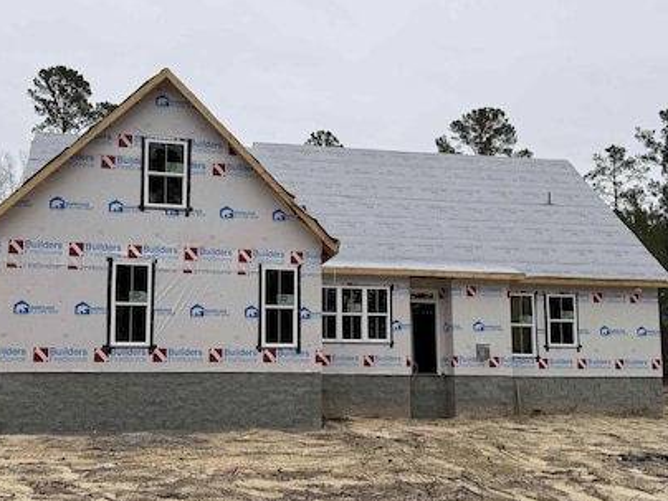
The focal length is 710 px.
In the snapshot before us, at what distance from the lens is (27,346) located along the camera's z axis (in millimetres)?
13222

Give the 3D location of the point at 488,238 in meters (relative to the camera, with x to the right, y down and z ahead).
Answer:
(4.31, -0.31, 20.00)

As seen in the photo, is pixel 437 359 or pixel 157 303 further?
pixel 437 359

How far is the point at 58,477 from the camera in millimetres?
9284

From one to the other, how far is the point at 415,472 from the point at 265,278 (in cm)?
593

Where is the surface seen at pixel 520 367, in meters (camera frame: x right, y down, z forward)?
(4.87, 3.09, 18.63)

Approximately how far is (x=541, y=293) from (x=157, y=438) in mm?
11182

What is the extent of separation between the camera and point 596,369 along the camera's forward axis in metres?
19.2

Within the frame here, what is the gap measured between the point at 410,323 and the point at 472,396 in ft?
7.83

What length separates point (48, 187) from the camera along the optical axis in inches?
543

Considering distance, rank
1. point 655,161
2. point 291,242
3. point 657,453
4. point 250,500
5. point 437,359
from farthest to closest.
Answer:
1. point 655,161
2. point 437,359
3. point 291,242
4. point 657,453
5. point 250,500

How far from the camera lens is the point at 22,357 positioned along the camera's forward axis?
1318cm

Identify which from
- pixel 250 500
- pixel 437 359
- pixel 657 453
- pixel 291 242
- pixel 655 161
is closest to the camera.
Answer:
pixel 250 500

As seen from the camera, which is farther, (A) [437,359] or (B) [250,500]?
(A) [437,359]

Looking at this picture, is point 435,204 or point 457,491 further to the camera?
point 435,204

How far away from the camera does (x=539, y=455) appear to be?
39.5ft

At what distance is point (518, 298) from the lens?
62.5 feet

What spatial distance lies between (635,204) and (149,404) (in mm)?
33353

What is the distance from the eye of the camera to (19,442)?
12.2 metres

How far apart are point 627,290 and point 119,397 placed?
13.9 meters

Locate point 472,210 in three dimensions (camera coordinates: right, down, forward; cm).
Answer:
(406, -115, 2113)

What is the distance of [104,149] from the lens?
1428cm

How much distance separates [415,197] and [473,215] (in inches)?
69.5
